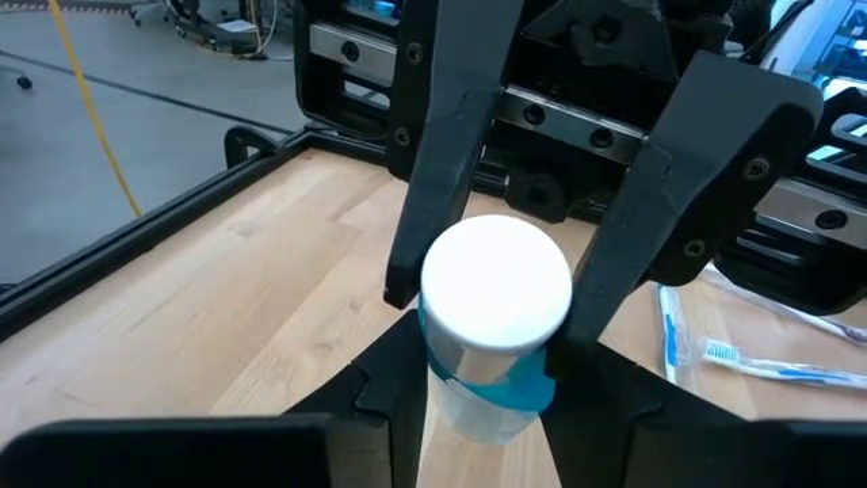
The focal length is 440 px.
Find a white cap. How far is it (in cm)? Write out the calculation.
Location: (495, 270)
Endpoints: (436, 241), (539, 344)
Apparent size = √((539 − 436)² + (344 − 241)²) = 146 px
Physical size ≈ 2.3 cm
Depth = focal length × physical size / apparent size = 440 × 2.3 / 146 = 6.9 cm
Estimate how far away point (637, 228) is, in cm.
8.5
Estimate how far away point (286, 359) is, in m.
0.322
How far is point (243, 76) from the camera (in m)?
3.443
